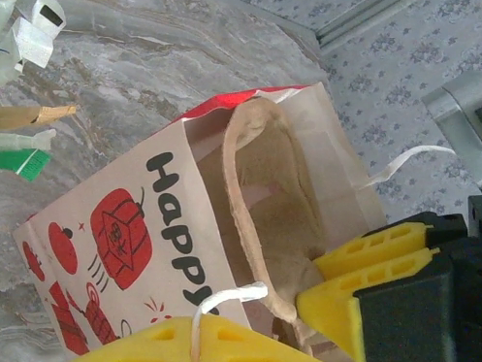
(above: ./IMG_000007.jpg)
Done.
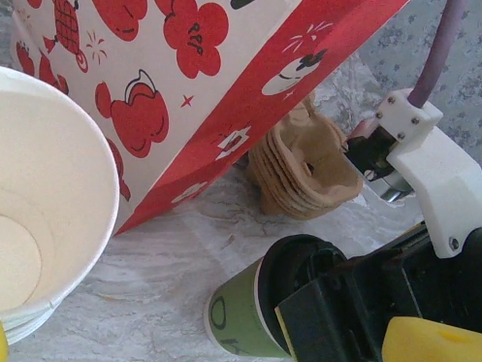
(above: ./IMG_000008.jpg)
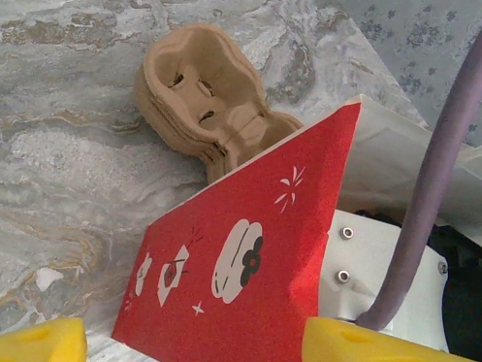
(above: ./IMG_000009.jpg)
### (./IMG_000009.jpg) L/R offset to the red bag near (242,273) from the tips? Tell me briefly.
That's 2.0 cm right.

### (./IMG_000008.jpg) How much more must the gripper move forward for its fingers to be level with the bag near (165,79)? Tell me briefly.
Roughly 14.2 cm.

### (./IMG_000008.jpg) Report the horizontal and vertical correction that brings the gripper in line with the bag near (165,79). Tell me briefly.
Approximately 1.6 cm left and 4.0 cm up.

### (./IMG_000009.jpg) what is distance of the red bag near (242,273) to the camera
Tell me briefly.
The red bag near (242,273) sits about 15.3 cm away.

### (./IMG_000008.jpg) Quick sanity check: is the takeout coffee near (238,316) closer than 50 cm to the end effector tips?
yes

